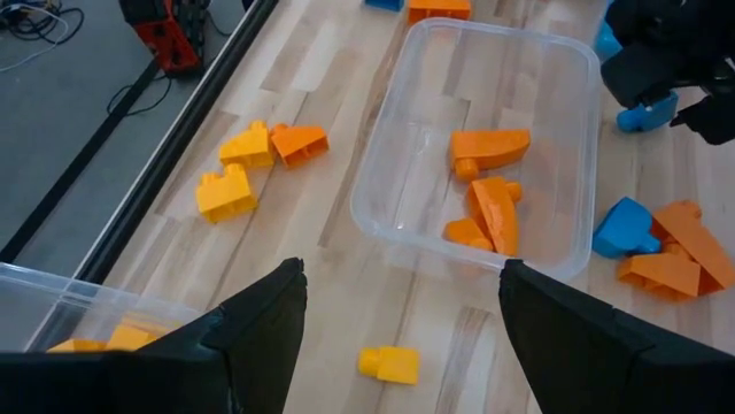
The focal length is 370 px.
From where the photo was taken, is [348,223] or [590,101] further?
[348,223]

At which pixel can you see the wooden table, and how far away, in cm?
[343, 286], 42.1 cm

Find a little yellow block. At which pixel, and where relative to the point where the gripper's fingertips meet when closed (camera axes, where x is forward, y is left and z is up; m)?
(388, 365), offset (0.247, -0.007, -0.130)

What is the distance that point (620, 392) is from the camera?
61mm

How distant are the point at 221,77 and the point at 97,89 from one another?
161.0cm

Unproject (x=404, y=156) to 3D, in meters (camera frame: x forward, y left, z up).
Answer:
(0.491, -0.045, 0.070)

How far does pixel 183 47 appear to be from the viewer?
1553mm

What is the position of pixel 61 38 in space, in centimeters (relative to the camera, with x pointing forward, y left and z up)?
(187.0, 157.2, 87.3)

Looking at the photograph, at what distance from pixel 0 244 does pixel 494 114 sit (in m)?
1.84

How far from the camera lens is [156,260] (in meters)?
0.45

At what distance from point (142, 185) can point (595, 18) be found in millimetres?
712

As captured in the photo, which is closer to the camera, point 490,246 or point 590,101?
point 590,101

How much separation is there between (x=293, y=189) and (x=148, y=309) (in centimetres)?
23.7

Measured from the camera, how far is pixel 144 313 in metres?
0.28

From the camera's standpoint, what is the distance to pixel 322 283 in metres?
0.42

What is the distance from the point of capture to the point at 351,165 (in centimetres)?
48.9

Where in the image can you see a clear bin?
(391, 161)

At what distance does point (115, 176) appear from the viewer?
151.4 centimetres

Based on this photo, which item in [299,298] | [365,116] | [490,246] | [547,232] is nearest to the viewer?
[299,298]

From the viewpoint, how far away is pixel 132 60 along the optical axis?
1.78 meters
